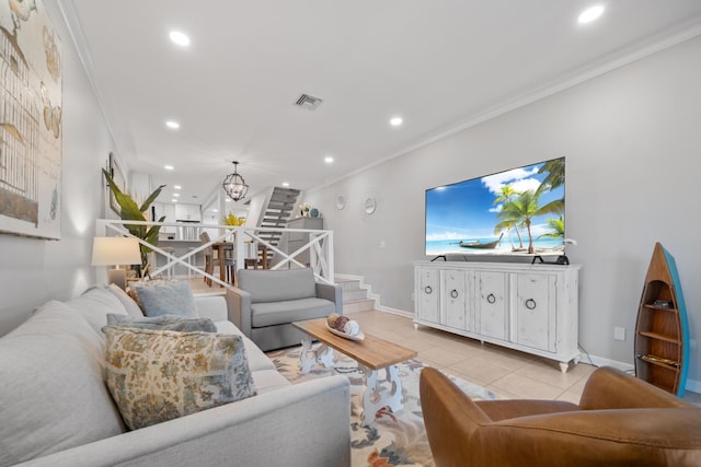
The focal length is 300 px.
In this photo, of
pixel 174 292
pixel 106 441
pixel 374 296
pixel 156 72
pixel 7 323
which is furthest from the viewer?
pixel 374 296

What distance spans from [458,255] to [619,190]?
1.61 meters

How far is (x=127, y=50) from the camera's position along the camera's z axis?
2354mm

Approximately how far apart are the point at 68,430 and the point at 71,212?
2090 millimetres

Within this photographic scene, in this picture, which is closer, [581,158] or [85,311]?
[85,311]

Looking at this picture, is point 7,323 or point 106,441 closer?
point 106,441

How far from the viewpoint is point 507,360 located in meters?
2.73

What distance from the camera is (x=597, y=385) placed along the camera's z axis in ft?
3.51

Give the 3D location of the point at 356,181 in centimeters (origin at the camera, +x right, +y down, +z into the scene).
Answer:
(12, -103, 579)

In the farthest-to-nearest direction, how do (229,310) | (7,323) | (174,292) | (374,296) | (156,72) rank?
(374,296)
(229,310)
(156,72)
(174,292)
(7,323)

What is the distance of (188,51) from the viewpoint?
2373 mm

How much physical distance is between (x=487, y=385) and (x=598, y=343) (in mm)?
1176

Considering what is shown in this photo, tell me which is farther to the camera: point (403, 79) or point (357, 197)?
point (357, 197)

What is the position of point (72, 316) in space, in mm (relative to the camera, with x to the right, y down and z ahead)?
(-985, 295, 1048)

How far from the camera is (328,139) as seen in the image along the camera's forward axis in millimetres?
4246

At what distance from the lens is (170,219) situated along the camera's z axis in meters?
11.2

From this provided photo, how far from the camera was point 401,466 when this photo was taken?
1.43 metres

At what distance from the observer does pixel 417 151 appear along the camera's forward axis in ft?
14.5

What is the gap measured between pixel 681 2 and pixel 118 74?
4.36 metres

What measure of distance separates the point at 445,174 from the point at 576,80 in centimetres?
162

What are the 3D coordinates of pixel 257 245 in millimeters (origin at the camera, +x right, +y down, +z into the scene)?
(-2494, 325, 7957)

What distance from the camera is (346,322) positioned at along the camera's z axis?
6.93 ft

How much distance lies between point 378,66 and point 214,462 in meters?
2.81
